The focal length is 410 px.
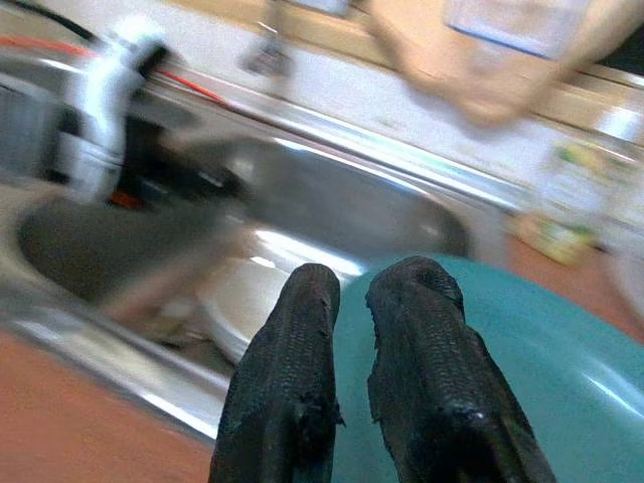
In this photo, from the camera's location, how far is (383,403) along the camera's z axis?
0.078 m

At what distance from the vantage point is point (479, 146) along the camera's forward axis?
534mm

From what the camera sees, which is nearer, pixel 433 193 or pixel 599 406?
pixel 599 406

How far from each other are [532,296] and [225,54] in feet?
1.869

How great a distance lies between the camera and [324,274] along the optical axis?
0.096m

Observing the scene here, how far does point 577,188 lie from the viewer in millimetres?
393

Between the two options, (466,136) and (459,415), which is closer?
(459,415)

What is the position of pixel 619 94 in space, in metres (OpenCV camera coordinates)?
(0.357, -0.173, 0.479)

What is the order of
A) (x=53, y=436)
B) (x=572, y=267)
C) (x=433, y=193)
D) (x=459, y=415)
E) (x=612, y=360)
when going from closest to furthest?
1. (x=459, y=415)
2. (x=53, y=436)
3. (x=612, y=360)
4. (x=572, y=267)
5. (x=433, y=193)

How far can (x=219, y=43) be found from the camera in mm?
624

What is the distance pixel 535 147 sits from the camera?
1.668 ft

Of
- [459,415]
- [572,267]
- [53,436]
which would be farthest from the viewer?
[572,267]

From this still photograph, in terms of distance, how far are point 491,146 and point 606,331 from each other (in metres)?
0.343

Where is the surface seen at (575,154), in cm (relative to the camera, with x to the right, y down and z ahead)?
(24.9, -8.3, 39.2)

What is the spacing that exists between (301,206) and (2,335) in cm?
38.8

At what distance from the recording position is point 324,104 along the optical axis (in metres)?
0.593

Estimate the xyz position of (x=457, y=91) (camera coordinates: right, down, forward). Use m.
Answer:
(0.171, -0.185, 0.502)

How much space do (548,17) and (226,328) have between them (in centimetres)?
46.8

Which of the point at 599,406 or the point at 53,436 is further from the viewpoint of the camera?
the point at 599,406

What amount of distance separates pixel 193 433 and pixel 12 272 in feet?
0.538

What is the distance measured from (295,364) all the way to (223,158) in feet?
1.588

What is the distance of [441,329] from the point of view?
69 mm

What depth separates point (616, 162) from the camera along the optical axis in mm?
371
